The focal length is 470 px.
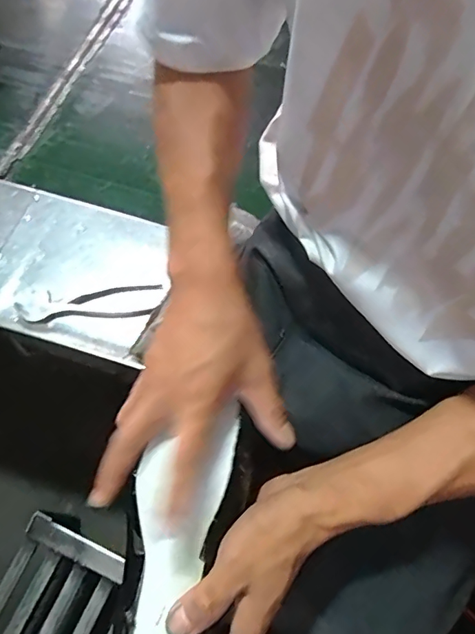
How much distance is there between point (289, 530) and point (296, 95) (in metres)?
0.293

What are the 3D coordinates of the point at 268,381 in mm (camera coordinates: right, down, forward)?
(24, 50, 365)

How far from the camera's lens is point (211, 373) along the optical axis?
13.33 inches

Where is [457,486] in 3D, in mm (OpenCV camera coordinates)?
(163, 126, 352)

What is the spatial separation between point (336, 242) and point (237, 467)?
18.9 cm

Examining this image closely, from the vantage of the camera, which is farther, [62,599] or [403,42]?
[62,599]

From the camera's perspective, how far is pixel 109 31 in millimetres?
965

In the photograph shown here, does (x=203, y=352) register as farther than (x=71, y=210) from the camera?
No

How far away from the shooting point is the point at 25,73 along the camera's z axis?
89.5 cm

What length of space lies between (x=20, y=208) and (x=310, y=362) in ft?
1.717

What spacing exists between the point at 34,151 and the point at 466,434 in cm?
77.4

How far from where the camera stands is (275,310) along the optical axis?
47.2 cm

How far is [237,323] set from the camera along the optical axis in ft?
1.161

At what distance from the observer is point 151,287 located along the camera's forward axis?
0.672 m

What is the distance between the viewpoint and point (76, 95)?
87.6 cm

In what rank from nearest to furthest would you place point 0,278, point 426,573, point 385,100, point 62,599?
point 385,100 < point 426,573 < point 0,278 < point 62,599

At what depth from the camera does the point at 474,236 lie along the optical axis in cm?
27.2

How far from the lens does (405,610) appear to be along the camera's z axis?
1.341ft

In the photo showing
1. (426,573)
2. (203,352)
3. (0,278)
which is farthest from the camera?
(0,278)

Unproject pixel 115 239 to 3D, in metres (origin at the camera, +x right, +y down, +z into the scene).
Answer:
(-0.181, -0.115, 0.702)

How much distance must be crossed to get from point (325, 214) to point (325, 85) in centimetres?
9.9
